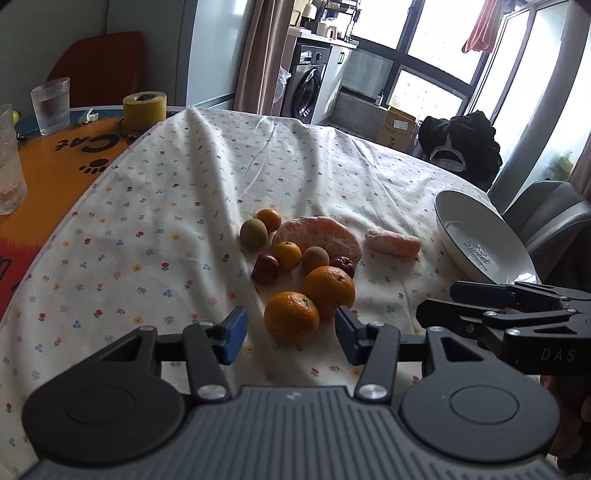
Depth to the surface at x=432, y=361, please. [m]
0.070 meters
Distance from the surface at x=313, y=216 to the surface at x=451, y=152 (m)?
1.151 meters
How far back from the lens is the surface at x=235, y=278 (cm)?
22.8 centimeters
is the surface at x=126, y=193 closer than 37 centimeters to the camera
yes
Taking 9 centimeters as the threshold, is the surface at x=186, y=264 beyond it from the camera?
yes
